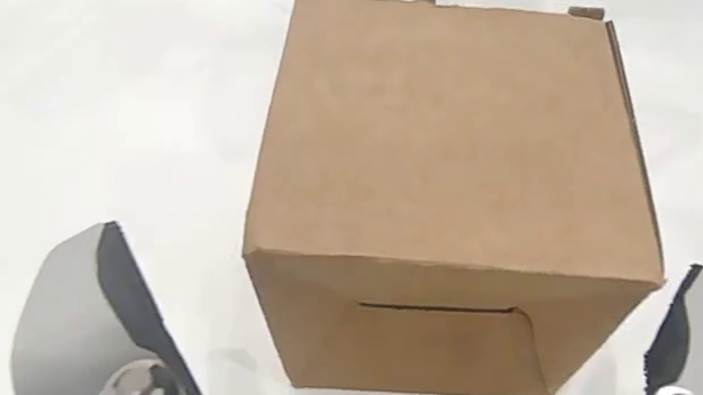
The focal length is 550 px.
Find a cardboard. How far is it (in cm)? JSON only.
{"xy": [453, 225], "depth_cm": 10.4}
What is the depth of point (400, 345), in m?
0.13
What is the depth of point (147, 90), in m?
0.23
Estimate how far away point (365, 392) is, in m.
0.17
